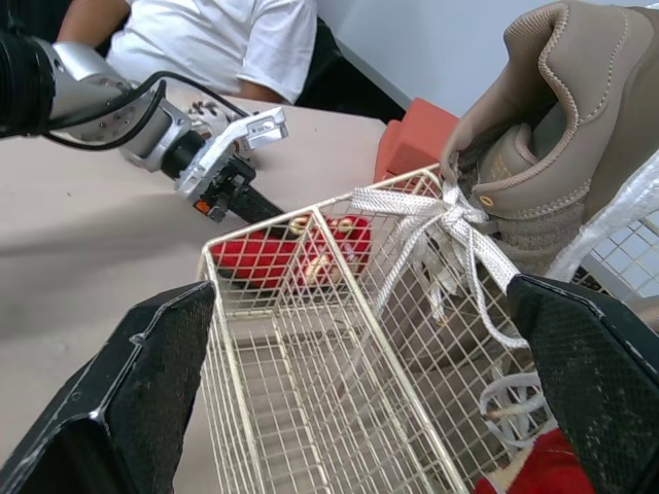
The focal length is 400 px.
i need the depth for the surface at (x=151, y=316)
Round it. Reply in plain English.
The estimated depth of the surface at (x=151, y=316) from the camera is 3 inches.
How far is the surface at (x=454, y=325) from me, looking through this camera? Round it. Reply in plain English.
From the lens, the surface at (x=454, y=325) is about 9 inches away.
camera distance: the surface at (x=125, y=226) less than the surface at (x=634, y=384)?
no
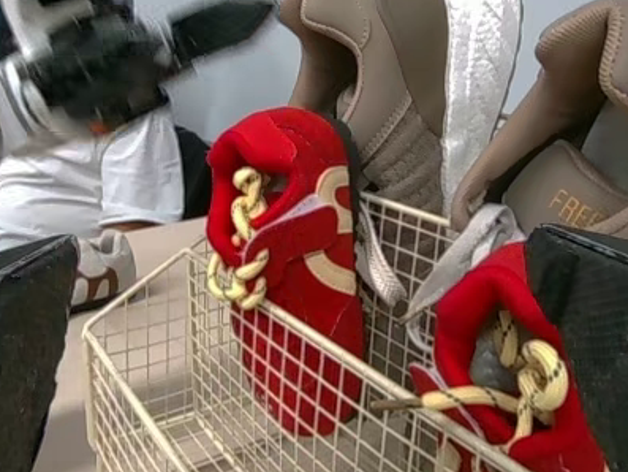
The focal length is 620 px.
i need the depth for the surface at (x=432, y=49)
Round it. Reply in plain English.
The estimated depth of the surface at (x=432, y=49) from the camera is 12 inches.
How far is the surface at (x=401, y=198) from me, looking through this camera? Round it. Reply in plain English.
From the lens, the surface at (x=401, y=198) is about 12 inches away.
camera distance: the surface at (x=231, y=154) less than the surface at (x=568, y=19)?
no
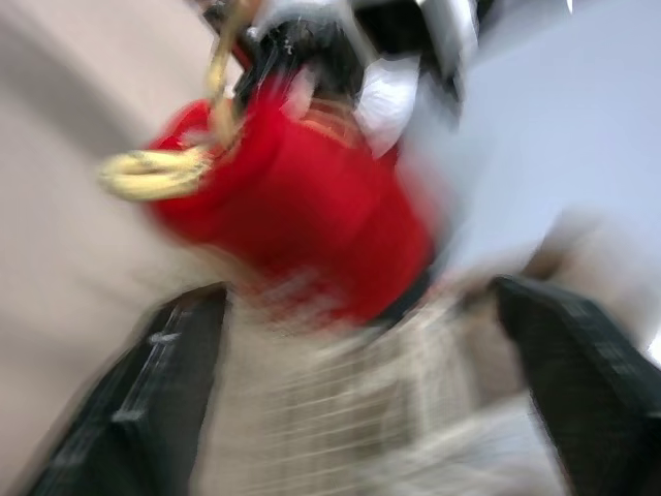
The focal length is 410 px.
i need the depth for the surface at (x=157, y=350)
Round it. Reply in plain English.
The estimated depth of the surface at (x=157, y=350) from the camera is 3 inches.
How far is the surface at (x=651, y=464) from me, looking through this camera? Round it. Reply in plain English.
From the lens, the surface at (x=651, y=464) is about 2 inches away.
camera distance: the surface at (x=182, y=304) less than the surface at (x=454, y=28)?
yes
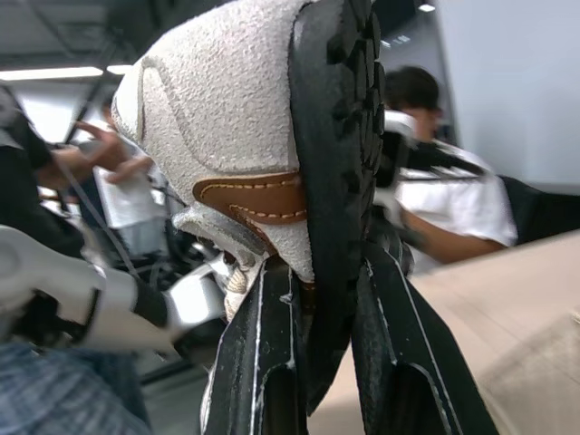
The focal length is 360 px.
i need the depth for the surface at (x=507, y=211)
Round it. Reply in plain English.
The estimated depth of the surface at (x=507, y=211) from the camera is 33 inches.
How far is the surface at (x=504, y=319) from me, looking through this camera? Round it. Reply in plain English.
From the lens, the surface at (x=504, y=319) is about 17 inches away.
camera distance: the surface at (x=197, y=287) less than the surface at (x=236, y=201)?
no
